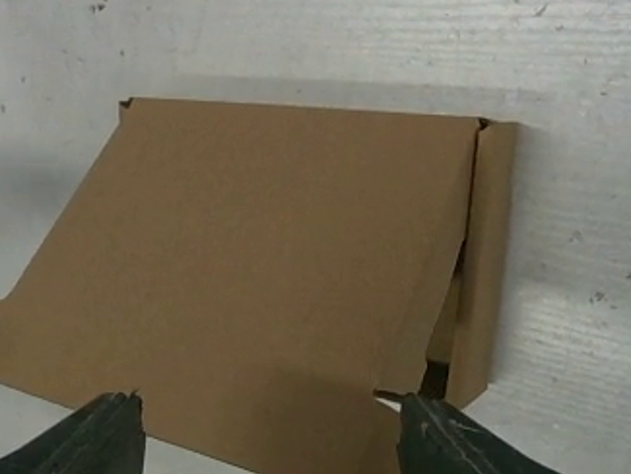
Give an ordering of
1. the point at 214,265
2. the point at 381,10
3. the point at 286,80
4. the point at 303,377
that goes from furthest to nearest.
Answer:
the point at 286,80
the point at 381,10
the point at 214,265
the point at 303,377

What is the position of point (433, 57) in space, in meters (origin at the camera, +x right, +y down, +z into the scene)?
(0.035, -0.054, 0.235)

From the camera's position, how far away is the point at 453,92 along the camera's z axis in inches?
9.22

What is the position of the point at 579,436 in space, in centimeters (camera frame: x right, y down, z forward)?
(7.9, 6.0, 23.1)

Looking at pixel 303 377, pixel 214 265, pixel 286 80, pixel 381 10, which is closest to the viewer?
pixel 303 377

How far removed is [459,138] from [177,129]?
3.60 inches

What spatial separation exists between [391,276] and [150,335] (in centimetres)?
6.5

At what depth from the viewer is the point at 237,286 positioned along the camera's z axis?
0.20 m

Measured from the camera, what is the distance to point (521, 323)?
0.23 meters

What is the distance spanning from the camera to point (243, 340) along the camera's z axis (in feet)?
0.63

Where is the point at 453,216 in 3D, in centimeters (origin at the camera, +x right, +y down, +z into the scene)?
(3.6, -0.5, 20.3)

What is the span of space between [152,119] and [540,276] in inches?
5.27

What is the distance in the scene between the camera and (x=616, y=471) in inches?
8.93

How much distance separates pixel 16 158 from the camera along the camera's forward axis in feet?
1.10

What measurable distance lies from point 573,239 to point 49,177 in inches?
8.57

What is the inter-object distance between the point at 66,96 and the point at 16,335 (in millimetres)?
132

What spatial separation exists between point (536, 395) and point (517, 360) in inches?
0.47

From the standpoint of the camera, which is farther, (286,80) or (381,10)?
(286,80)

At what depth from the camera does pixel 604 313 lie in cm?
22.2

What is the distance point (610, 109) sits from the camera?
0.21 meters

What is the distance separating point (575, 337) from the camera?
227 mm

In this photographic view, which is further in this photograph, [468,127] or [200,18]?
[200,18]
